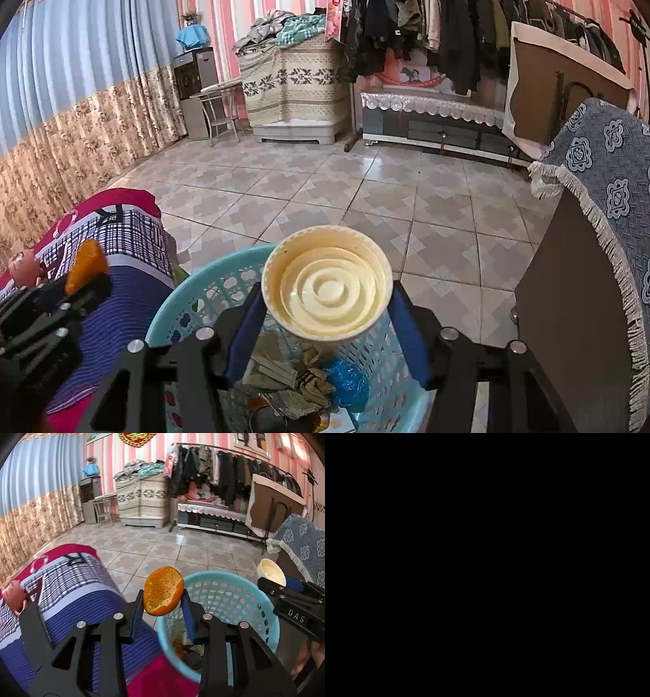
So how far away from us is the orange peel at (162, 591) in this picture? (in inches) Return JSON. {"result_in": 4.1}
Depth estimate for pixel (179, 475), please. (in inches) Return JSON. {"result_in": 49.9}
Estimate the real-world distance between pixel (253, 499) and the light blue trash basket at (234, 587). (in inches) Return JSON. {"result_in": 57.0}
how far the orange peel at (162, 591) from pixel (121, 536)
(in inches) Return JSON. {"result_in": 66.7}
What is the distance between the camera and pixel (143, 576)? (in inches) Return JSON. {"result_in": 39.9}
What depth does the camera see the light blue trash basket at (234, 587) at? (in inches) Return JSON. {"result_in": 10.7}
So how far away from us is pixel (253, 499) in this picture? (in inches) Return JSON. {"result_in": 41.5}
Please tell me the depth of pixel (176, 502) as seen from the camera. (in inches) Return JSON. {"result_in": 71.4}
